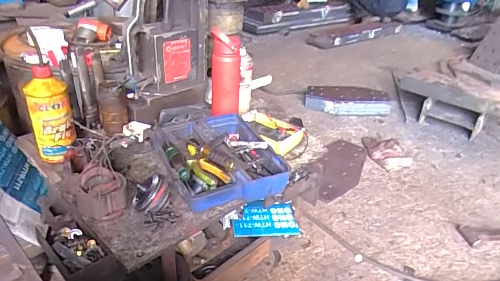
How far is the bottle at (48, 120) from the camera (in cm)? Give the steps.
Endpoints: (36, 65), (61, 162)
True span ≈ 22.2 cm
Span in pixels = √((61 - 36)² + (162 - 65)²) = 100 px
Focal length ≈ 380 px
Depth = focal length · true span / span in pixels = 380 · 22.2 / 100 = 84.4 cm
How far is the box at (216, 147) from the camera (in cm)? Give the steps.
Endpoints: (173, 181), (285, 161)
True span ≈ 26.0 cm
Span in pixels = √((285 - 173)² + (181 - 161)²) = 114 px
Depth = focal length · true span / span in pixels = 380 · 26.0 / 114 = 86.7 cm
